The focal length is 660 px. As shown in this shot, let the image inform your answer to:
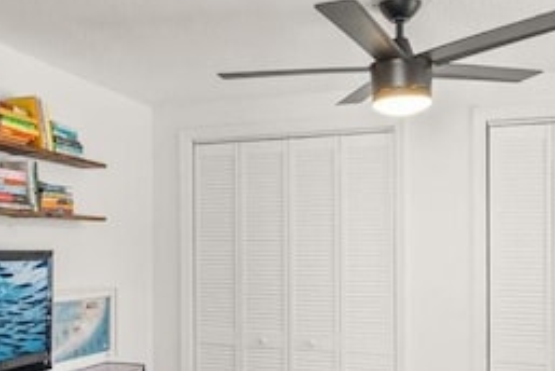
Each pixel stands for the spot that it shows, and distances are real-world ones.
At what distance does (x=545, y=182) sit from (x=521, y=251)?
16.1 inches

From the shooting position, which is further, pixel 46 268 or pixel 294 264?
pixel 294 264

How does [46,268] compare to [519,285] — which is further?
[519,285]

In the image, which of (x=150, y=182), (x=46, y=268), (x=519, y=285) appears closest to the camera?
(x=46, y=268)

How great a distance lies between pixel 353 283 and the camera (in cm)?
413

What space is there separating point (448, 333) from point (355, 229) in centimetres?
84

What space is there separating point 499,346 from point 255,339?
1506 millimetres

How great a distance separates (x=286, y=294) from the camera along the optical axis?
425cm

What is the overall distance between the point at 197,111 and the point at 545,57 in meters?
2.13

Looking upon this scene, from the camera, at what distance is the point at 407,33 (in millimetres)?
3234

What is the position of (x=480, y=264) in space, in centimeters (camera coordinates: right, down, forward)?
(118, 48, 390)

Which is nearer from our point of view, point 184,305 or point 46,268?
point 46,268

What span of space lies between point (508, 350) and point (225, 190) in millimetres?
2025

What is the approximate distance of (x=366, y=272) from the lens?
4.11m

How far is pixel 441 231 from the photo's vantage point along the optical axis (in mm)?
3985

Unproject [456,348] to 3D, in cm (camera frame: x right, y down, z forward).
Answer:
(106, 98, 388)

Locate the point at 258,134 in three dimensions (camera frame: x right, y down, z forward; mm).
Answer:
(-134, -308, 4385)

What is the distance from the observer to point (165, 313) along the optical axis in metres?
4.45

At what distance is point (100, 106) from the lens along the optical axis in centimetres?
407

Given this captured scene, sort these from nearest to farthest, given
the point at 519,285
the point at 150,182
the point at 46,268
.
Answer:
the point at 46,268 → the point at 519,285 → the point at 150,182

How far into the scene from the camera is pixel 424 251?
4.00m

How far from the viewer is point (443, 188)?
158 inches

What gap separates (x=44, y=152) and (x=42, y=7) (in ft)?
2.24
